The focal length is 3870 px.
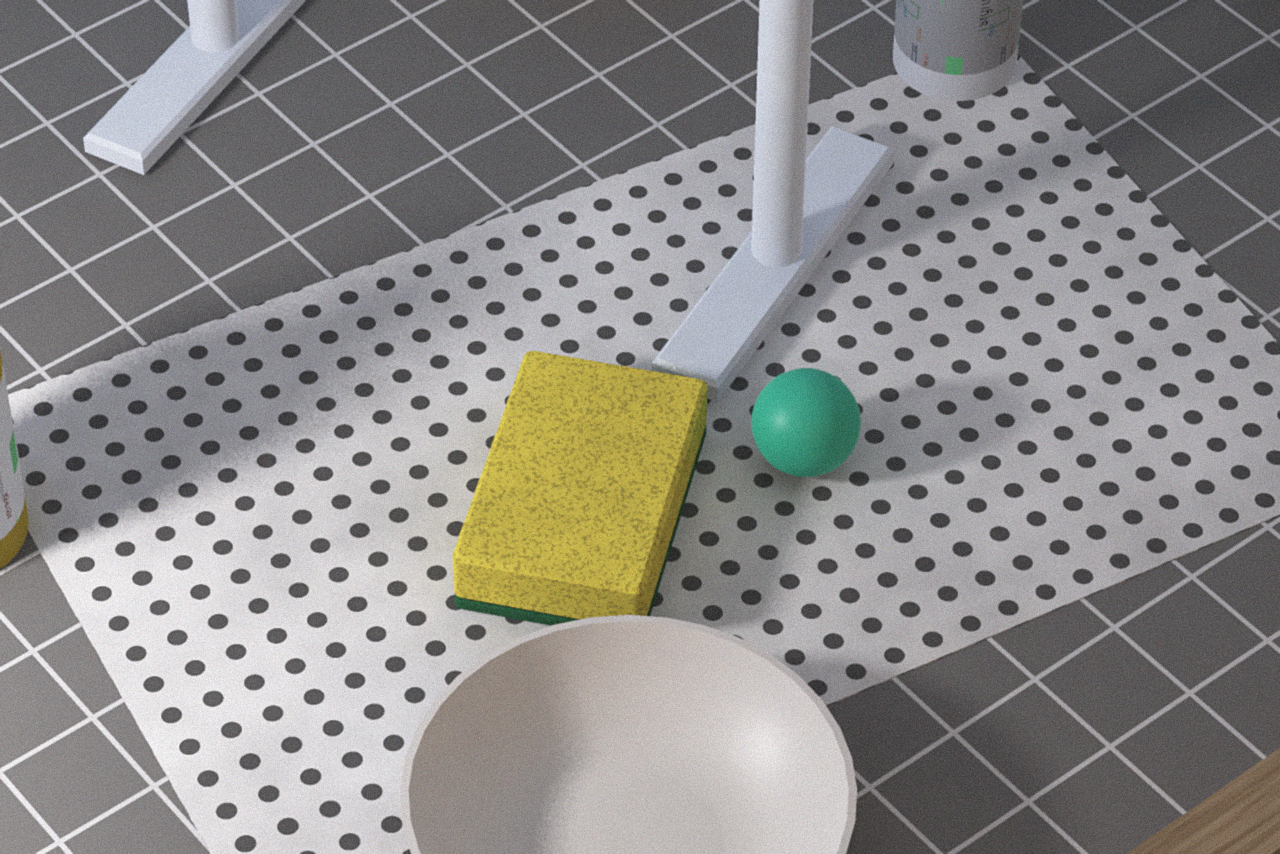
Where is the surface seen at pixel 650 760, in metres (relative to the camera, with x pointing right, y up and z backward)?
(0.004, -0.123, -1.422)

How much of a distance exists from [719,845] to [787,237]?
29.3cm

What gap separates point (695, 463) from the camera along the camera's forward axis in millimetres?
1523

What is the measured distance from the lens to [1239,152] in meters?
1.65

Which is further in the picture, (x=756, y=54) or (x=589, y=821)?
(x=756, y=54)

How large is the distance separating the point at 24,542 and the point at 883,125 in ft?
1.37

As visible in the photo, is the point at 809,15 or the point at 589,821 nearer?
the point at 589,821

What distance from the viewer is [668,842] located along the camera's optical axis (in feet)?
4.58

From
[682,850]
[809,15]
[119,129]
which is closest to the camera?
[682,850]

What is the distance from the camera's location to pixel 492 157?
5.416ft

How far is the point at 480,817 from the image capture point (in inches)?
54.96

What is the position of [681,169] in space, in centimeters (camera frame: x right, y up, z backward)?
(1.8, 11.0, -164.5)

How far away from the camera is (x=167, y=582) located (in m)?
1.49

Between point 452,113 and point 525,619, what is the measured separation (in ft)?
0.95

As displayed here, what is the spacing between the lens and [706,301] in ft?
5.16

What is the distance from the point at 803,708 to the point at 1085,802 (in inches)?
4.35

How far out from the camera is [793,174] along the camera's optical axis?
1.55 meters

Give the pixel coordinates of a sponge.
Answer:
(580, 492)
